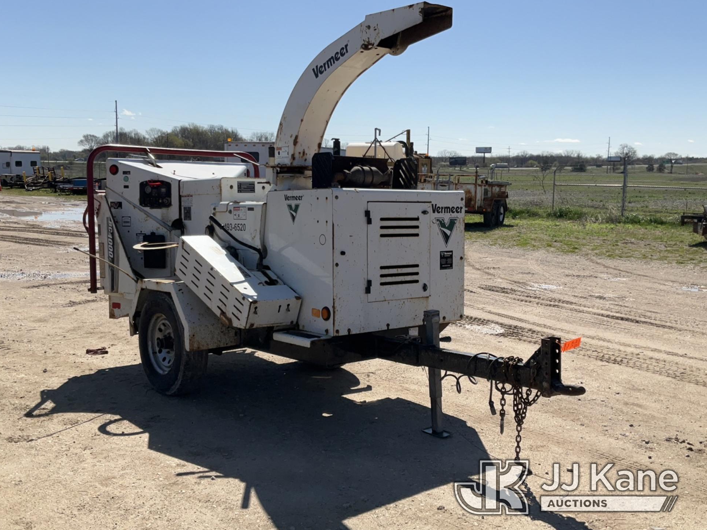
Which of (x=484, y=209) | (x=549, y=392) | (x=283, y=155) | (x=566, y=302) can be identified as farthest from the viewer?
(x=484, y=209)

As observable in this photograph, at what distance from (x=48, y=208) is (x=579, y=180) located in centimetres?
5135

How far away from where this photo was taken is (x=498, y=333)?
31.4 ft

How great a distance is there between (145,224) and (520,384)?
508 cm

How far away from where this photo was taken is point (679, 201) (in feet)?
125

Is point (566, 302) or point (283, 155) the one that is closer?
point (283, 155)

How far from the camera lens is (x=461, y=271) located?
654 centimetres

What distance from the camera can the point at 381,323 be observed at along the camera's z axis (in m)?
5.98

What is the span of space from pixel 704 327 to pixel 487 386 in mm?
4308

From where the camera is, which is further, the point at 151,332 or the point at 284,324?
the point at 151,332

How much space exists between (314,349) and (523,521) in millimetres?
2297

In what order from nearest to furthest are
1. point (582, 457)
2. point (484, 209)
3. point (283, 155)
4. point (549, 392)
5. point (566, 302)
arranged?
point (549, 392) < point (582, 457) < point (283, 155) < point (566, 302) < point (484, 209)

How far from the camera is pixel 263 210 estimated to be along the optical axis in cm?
642

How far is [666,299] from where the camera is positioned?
1181 centimetres

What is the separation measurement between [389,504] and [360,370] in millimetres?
3423

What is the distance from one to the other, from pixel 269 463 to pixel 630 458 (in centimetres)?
287

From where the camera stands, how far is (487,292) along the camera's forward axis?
1278cm

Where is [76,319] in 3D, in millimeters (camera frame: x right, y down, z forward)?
(-4175, 820, 10314)

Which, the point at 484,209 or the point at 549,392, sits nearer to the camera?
the point at 549,392

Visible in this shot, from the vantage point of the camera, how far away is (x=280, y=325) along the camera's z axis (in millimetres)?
6018

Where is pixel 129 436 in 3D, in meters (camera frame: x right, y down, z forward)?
(-1.95, 1.49, 5.93)

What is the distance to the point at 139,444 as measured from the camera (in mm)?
5750

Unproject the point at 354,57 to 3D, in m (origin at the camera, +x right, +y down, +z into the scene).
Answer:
(0.01, -1.86, 6.11)
